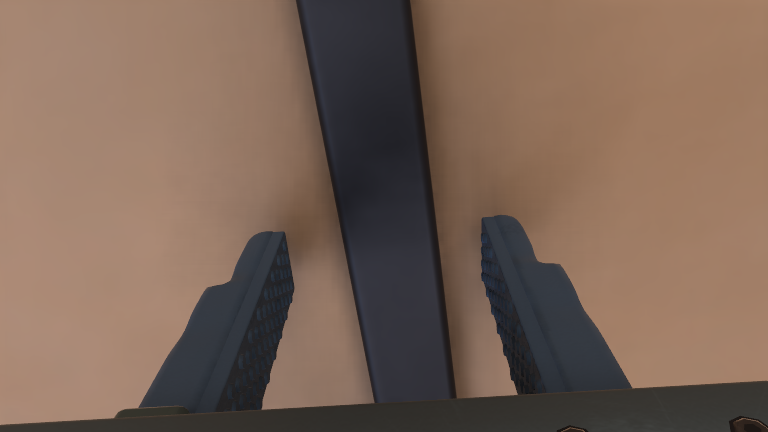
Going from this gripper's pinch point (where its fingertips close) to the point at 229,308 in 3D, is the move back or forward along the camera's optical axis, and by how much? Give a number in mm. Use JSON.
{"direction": "back", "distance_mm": 41}

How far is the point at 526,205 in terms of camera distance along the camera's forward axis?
169 millimetres

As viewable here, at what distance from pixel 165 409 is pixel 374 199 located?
0.081 metres

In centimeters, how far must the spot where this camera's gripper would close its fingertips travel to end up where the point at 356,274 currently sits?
1.1

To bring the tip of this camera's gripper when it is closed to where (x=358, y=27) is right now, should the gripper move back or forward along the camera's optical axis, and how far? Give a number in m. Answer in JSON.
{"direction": "back", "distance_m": 0.027}

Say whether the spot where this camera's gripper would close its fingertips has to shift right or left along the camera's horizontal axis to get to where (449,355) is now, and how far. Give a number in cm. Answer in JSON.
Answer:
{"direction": "right", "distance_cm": 2.1}

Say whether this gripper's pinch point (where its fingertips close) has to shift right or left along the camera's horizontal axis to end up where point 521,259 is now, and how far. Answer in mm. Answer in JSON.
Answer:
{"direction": "right", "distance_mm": 32}

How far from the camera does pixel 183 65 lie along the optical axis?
0.500 ft

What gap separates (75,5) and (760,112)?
189 mm

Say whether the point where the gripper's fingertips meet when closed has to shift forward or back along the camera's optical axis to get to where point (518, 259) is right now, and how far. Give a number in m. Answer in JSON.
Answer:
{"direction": "back", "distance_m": 0.031}

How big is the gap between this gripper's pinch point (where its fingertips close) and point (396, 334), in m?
0.028

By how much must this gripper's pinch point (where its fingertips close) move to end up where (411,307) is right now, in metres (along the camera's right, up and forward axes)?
(0.008, -0.017, 0.006)

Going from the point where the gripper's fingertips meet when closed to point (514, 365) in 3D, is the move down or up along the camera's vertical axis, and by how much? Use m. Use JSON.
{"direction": "down", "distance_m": 0.021}

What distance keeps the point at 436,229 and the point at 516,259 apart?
33 mm

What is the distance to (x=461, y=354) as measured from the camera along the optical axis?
0.192m

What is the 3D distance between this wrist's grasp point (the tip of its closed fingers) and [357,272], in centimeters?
1.0

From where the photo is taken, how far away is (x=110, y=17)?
14.7 cm

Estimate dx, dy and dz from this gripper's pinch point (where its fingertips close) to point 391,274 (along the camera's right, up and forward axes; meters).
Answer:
(0.002, -0.006, 0.002)

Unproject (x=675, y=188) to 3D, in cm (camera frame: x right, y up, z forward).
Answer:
(8.7, 0.8, 16.6)

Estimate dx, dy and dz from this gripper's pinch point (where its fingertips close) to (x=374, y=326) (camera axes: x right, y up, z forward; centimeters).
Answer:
(-0.3, -2.3, 0.9)
